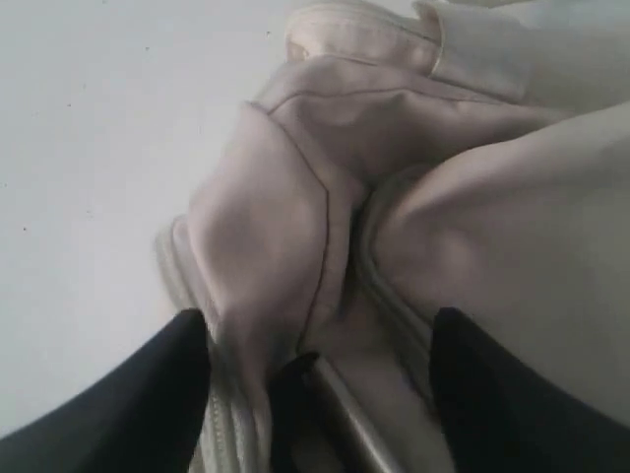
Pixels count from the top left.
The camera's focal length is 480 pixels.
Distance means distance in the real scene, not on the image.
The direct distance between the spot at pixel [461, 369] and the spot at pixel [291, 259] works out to 0.055m.
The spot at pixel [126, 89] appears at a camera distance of 0.335m.
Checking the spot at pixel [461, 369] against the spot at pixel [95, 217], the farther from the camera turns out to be the spot at pixel [95, 217].
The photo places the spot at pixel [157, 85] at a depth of 0.337m.
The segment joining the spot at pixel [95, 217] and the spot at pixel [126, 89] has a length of 0.091m.
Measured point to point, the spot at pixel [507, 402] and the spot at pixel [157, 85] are 0.317m apart.
